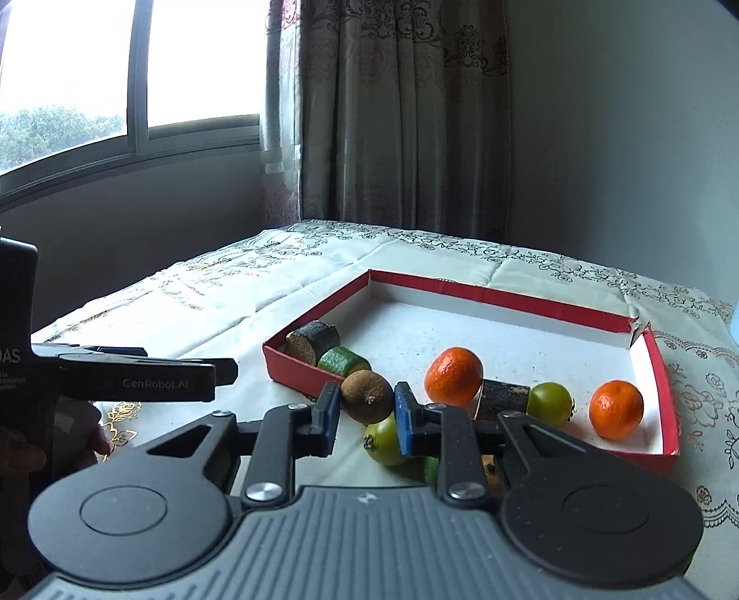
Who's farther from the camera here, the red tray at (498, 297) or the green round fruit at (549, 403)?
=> The red tray is deeper.
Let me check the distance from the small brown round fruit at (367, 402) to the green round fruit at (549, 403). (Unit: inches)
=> Close to 5.8 in.
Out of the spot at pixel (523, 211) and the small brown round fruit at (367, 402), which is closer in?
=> The small brown round fruit at (367, 402).
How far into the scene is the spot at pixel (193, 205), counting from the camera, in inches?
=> Looks like 33.1 in.
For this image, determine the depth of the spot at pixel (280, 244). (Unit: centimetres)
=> Around 63.8 cm.
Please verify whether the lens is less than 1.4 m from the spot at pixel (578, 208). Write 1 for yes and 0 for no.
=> 1
